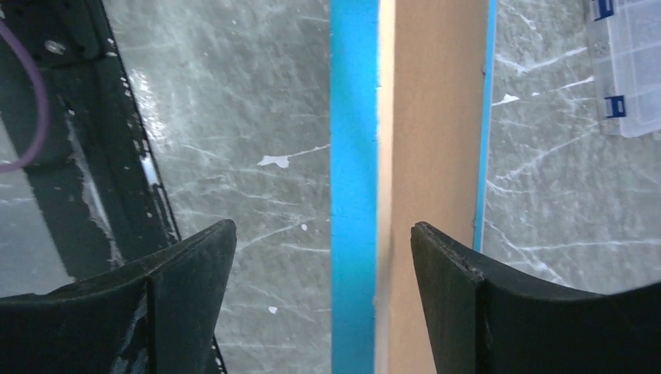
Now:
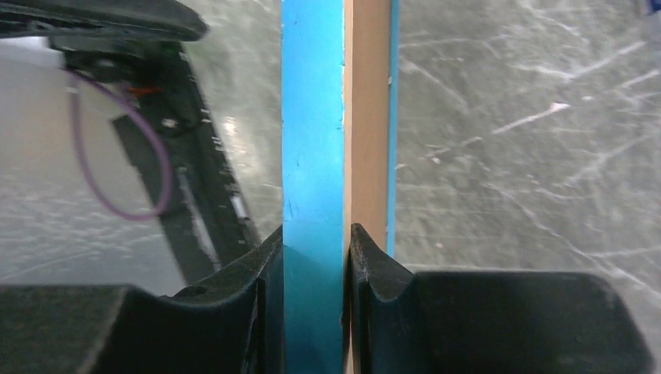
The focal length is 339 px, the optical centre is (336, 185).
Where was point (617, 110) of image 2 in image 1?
[558, 110]
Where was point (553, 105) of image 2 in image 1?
[505, 96]
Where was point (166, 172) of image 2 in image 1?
[45, 115]
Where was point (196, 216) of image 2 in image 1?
[88, 178]
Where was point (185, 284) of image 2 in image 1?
[61, 270]
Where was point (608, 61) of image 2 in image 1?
[556, 60]
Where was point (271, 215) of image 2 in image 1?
[192, 184]
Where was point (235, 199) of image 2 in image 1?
[146, 161]
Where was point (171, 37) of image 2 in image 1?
moved
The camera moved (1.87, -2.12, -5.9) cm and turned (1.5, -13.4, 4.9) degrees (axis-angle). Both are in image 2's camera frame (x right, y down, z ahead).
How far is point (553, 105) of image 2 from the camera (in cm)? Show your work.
Same point in image 1: (505, 96)
Lens distortion: small
With the camera's turn undone = (505, 96) rotated by (-1.5, 13.4, -4.9) degrees = (607, 72)
Disparity in x = 607 − 553 = 54 px
Pixels from centre = 607 − 336 = 271 px
Depth = (focal length × move right − pixels from centre × move ahead) / disparity = (339 × 1.87 − 271 × (-5.9)) / 54 = (633.93 − (-1598.9)) / 54 = 2232.83 / 54 = 41.3 cm
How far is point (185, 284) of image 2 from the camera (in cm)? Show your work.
Same point in image 1: (61, 270)
Lens distortion: small
With the camera's turn undone = (61, 270) rotated by (-1.5, 13.4, -4.9) degrees = (179, 284)
Disparity in x = 179 − 185 = -6 px, too small to triangulate
Depth by eye ≈ 46.4 cm
